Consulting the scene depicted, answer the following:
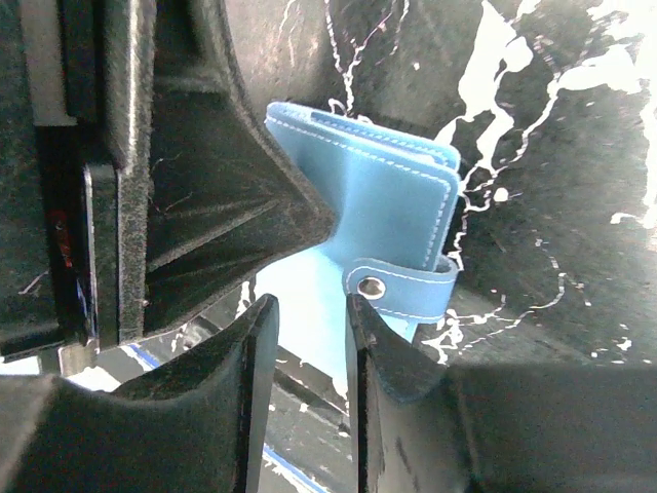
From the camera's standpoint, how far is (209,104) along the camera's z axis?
95mm

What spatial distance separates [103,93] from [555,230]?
0.14 metres

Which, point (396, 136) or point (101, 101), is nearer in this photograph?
point (101, 101)

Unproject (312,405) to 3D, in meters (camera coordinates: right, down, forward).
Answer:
(-0.009, 0.090, 0.252)

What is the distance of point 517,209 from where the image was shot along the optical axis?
0.488 feet

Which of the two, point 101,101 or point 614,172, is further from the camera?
point 614,172

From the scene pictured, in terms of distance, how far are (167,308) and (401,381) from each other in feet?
0.22

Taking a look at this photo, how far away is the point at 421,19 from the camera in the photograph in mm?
139

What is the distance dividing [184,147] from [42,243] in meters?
0.04

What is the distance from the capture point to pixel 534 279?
0.512 feet

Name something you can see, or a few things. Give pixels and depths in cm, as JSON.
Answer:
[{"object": "card holder", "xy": [379, 205], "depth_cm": 15.2}]

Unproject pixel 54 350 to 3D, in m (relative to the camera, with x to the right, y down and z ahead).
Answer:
(-0.052, 0.020, 0.085)

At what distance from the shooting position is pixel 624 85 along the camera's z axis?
0.12 metres

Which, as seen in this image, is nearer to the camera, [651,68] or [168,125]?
[168,125]

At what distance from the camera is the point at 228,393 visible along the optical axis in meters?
0.09

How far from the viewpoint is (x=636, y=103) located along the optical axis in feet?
0.40

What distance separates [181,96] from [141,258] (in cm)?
3.4

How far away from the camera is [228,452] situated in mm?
85
